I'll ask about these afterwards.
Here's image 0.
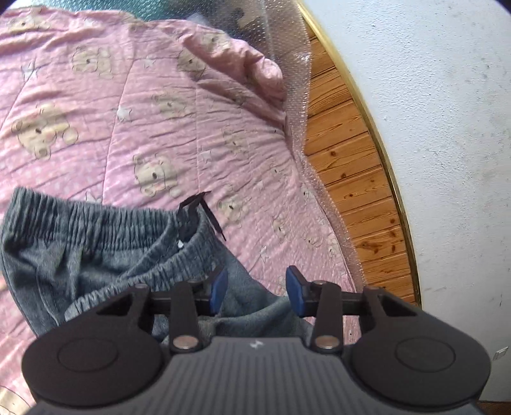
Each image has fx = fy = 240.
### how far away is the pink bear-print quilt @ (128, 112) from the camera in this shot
Somewhere near 0.229 m.

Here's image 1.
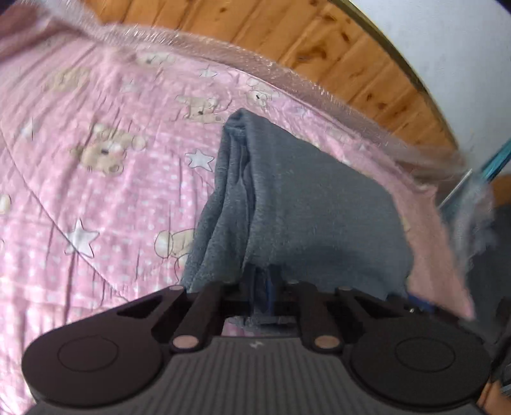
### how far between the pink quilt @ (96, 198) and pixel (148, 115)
About 0.112 m apart.

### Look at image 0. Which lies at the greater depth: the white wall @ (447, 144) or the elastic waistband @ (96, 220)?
The more distant is the white wall.

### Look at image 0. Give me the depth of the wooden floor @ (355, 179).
The wooden floor @ (355, 179) sits about 0.591 m away.

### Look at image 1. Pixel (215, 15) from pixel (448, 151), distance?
Approximately 0.787 m.

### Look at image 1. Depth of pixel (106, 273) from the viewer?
It's roughly 0.132 m from the lens.

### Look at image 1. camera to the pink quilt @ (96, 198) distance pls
Its depth is about 0.150 m.

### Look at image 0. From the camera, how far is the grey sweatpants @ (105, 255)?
Roughly 0.159 m from the viewpoint.

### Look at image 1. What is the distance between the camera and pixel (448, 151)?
0.591 m.

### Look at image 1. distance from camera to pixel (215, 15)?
I'd say 0.263 m.

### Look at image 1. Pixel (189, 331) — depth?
Around 0.063 m.

